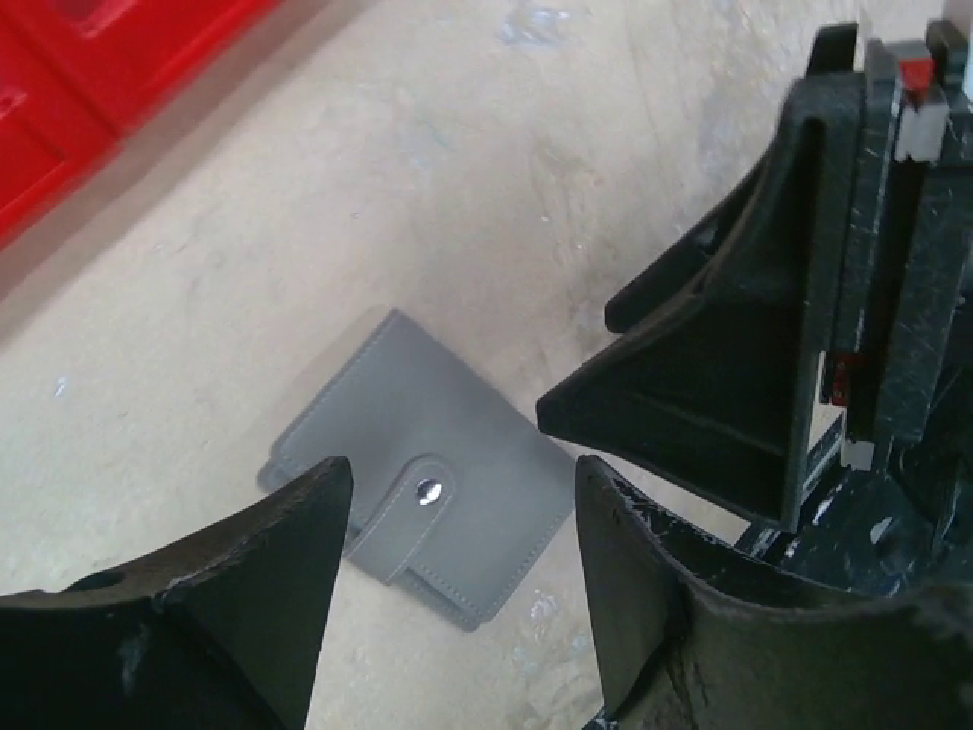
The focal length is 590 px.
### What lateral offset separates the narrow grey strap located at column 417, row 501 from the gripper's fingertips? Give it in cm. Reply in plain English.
My estimate is 2.1cm to the left.

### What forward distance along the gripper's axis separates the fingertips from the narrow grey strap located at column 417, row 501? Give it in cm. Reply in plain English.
About 3.5cm.

